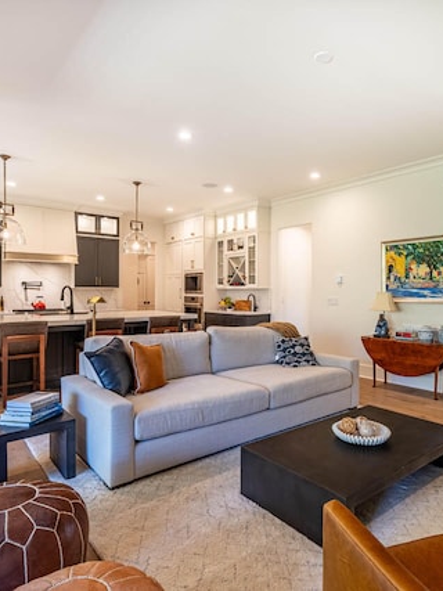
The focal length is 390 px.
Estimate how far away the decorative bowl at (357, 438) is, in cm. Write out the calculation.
Opposite edges: (332, 432), (391, 433)
Actual size ≈ 34.5 cm
Apparent size = √((391 - 332)² + (433 - 432)²) = 59 px
Distance from the camera = focal length · actual size / apparent size = 390 · 34.5 / 59 = 228.1 cm
